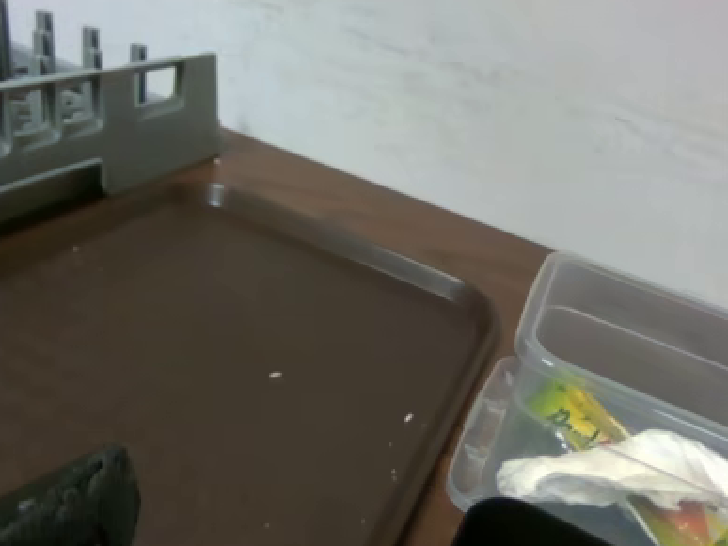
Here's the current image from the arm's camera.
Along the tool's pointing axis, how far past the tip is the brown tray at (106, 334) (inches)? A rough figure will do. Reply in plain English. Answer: The forward distance from the fingertips along the tool axis to the brown tray at (106, 334) is 9 in.
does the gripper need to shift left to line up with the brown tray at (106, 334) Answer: Yes.
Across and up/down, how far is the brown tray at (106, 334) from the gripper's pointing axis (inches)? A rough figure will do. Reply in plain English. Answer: To line the gripper up with the brown tray at (106, 334) in its own frame, it should move 7 in to the left and 4 in down.
